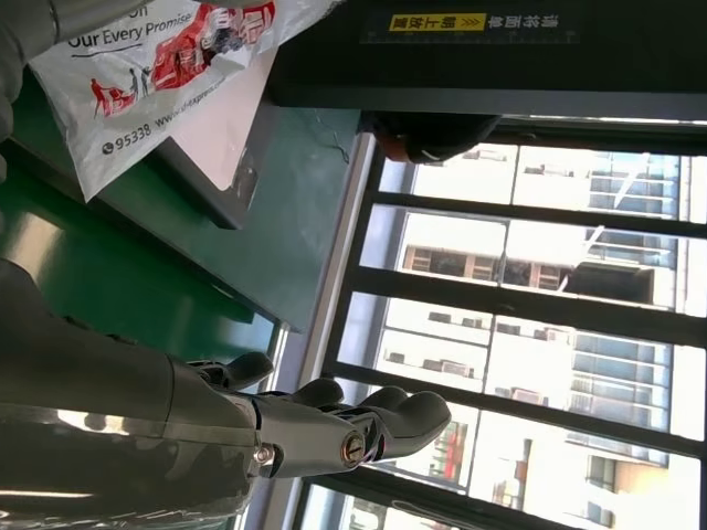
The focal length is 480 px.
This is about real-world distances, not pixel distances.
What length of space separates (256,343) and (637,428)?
2.869m

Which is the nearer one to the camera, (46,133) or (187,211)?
(46,133)

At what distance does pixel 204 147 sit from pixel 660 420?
318.4 cm

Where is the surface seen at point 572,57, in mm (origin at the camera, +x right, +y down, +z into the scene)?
(198, -188, 446)

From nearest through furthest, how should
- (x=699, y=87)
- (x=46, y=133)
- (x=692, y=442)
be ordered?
(x=46, y=133) < (x=699, y=87) < (x=692, y=442)

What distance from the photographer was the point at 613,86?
42.1 centimetres

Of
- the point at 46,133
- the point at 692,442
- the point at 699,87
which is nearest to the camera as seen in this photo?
the point at 46,133

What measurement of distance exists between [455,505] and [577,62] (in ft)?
9.302

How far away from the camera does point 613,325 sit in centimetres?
301.9

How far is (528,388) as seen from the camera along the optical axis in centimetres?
302.4

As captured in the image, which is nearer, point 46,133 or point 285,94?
point 46,133

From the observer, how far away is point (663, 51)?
0.417 meters

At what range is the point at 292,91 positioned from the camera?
492mm

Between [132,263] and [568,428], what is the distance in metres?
3.030

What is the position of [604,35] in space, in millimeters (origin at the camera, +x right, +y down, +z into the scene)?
(225, -206, 443)

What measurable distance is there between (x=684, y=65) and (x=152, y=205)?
446 millimetres

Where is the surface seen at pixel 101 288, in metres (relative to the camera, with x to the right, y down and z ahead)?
(-0.211, 0.020, 0.383)

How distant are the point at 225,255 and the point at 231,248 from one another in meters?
0.011

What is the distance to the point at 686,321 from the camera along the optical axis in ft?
9.543

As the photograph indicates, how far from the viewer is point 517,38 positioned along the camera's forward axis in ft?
1.551

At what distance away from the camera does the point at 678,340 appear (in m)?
2.886

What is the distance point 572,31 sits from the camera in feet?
1.497

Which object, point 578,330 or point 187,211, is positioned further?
point 578,330
